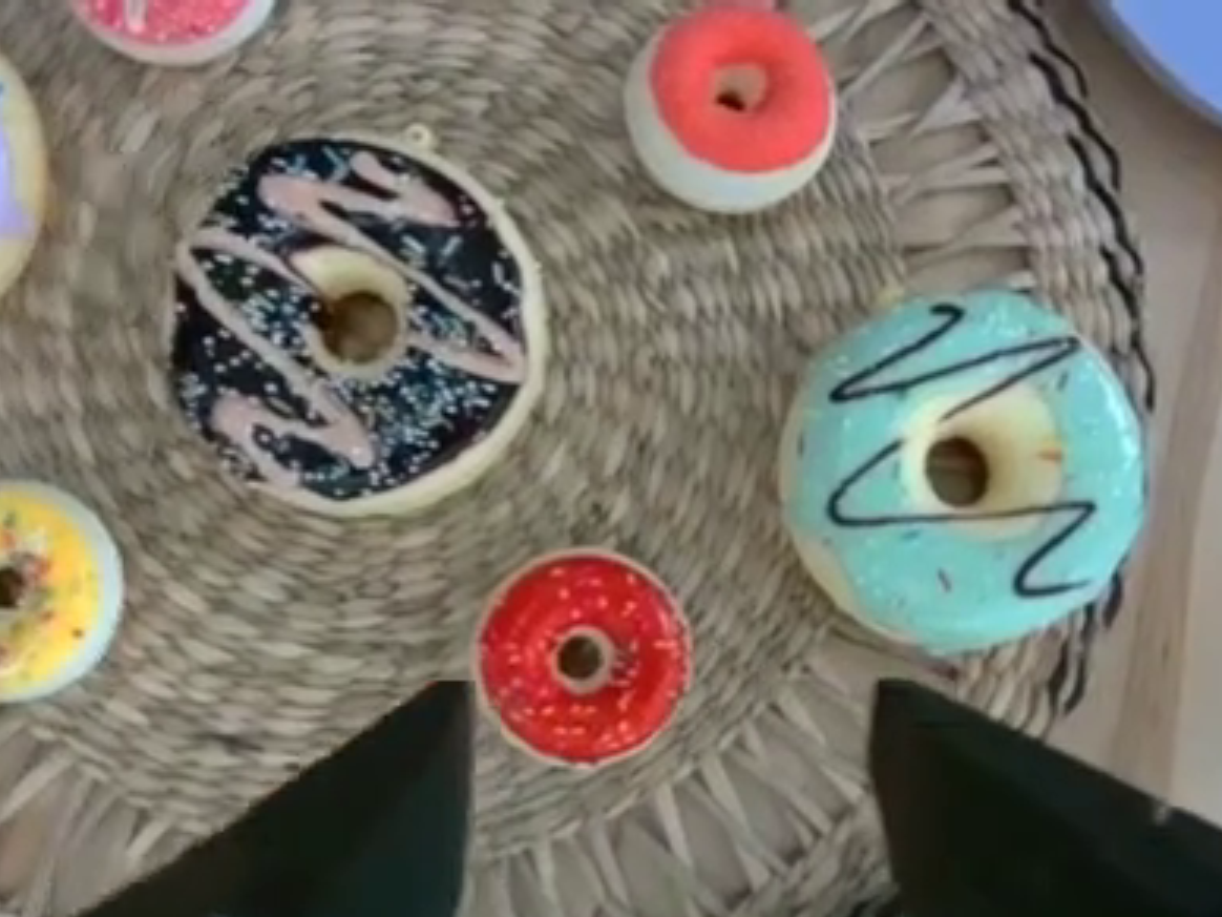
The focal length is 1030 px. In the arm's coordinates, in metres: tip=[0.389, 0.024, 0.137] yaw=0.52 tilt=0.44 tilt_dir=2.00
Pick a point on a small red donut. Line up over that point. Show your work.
Small red donut: pixel (584, 650)
Going straight down, the gripper lands at: (620, 687)
Offset right in the image: about -0.008 m
Offset up in the image: about 0.008 m
Image right, in the arm's axes = (cos(yaw), sin(yaw)) = (cos(0.52), sin(0.52)) = (0.868, 0.497)
Image up, in the arm's axes = (-sin(yaw), cos(yaw)) = (-0.497, 0.868)
Move = offset right * image right + offset up * image up = -0.008 * (0.868, 0.497) + 0.008 * (-0.497, 0.868) = (-0.011, 0.003) m
Goal = tip + move = (0.389, 0.024) + (-0.011, 0.003) = (0.378, 0.027) m
Distance to move = sqrt((-0.011)^2 + 0.003^2) = 0.011 m
Lined up to begin with (within 0.02 m)? 0.011 < 0.02, so yes
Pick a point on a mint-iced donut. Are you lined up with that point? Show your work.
Mint-iced donut: pixel (962, 436)
Going straight down, the gripper lands at: (620, 687)
Offset right in the image: about 0.081 m
Offset up in the image: about 0.059 m
Image right, in the arm's axes = (cos(yaw), sin(yaw)) = (cos(0.52), sin(0.52)) = (0.868, 0.497)
Image up, in the arm's axes = (-sin(yaw), cos(yaw)) = (-0.497, 0.868)
Move = offset right * image right + offset up * image up = 0.081 * (0.868, 0.497) + 0.059 * (-0.497, 0.868) = (0.041, 0.091) m
Goal = tip + move = (0.389, 0.024) + (0.041, 0.091) = (0.430, 0.115) m
Distance to move = sqrt(0.041^2 + 0.091^2) = 0.100 m
Lined up (within 0.02 m)? 0.100 >= 0.02, so no
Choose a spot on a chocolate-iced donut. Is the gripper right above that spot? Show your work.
Chocolate-iced donut: pixel (360, 313)
Going straight down, the gripper lands at: (620, 687)
Offset right in the image: about -0.059 m
Offset up in the image: about 0.084 m
Image right, in the arm's axes = (cos(yaw), sin(yaw)) = (cos(0.52), sin(0.52)) = (0.868, 0.497)
Image up, in the arm's axes = (-sin(yaw), cos(yaw)) = (-0.497, 0.868)
Move = offset right * image right + offset up * image up = -0.059 * (0.868, 0.497) + 0.084 * (-0.497, 0.868) = (-0.093, 0.044) m
Goal = tip + move = (0.389, 0.024) + (-0.093, 0.044) = (0.296, 0.068) m
Distance to move = sqrt((-0.093)^2 + 0.044^2) = 0.103 m
Lined up (within 0.02 m)? 0.103 >= 0.02, so no
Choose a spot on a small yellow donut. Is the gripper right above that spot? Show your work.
Small yellow donut: pixel (4, 581)
Going straight down, the gripper lands at: (620, 687)
Offset right in the image: about -0.138 m
Offset up in the image: about 0.023 m
Image right, in the arm's axes = (cos(yaw), sin(yaw)) = (cos(0.52), sin(0.52)) = (0.868, 0.497)
Image up, in the arm's axes = (-sin(yaw), cos(yaw)) = (-0.497, 0.868)
Move = offset right * image right + offset up * image up = -0.138 * (0.868, 0.497) + 0.023 * (-0.497, 0.868) = (-0.131, -0.049) m
Goal = tip + move = (0.389, 0.024) + (-0.131, -0.049) = (0.258, -0.025) m
Distance to move = sqrt((-0.131)^2 + (-0.049)^2) = 0.140 m
Lined up (within 0.02 m)? 0.140 >= 0.02, so no
